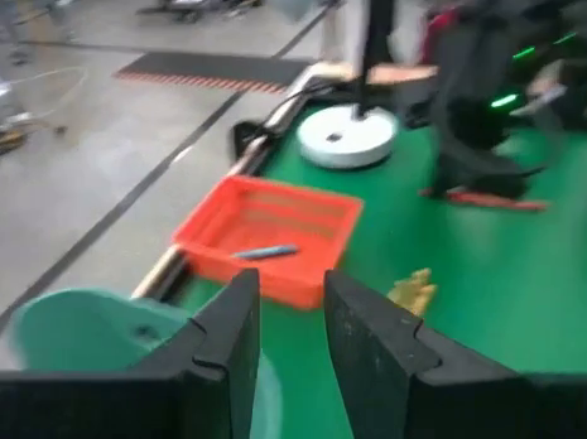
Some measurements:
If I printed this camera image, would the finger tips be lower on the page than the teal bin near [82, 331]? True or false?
False.
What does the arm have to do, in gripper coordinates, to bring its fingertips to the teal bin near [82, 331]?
Left 131 mm, down 116 mm and forward 140 mm.
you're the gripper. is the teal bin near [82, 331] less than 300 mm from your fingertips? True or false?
True.
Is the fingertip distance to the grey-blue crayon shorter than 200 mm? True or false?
False.
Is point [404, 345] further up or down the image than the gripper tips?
Down.
